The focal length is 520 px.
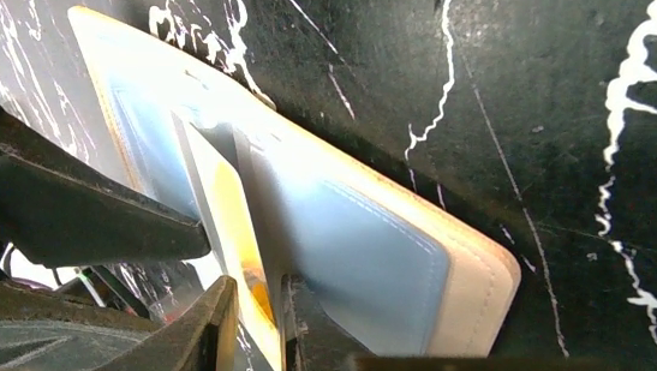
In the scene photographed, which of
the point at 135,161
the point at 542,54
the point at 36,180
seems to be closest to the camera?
the point at 542,54

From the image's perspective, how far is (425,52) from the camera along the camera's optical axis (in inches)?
3.41

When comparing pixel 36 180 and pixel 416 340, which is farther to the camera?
pixel 36 180

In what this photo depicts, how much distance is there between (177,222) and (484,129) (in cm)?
12.1

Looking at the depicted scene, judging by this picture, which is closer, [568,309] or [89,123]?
[568,309]

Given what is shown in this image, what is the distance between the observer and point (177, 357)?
8.2cm

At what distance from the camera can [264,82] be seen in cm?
12.4

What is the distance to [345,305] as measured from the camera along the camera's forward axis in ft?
0.44

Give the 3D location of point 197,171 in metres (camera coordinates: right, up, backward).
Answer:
(-0.040, 0.004, -0.155)

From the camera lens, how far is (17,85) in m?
0.34

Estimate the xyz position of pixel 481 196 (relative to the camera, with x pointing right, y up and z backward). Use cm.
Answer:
(2.6, -0.2, -9.2)

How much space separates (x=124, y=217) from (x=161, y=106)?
4.4cm

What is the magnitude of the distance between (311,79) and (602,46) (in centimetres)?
5.7

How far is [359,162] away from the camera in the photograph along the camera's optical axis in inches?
4.29

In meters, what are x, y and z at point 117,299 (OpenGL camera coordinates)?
(-0.190, -0.102, -0.447)

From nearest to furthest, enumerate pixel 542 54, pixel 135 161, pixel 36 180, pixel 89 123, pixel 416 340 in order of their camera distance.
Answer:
1. pixel 542 54
2. pixel 416 340
3. pixel 36 180
4. pixel 135 161
5. pixel 89 123

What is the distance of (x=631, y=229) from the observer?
0.07 meters

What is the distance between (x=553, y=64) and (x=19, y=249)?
18.9 centimetres

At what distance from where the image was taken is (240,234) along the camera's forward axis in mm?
153

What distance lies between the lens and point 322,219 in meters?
0.12

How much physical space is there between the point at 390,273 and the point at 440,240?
0.76 inches

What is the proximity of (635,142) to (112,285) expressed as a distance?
0.45 metres

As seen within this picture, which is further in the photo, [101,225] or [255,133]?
[101,225]
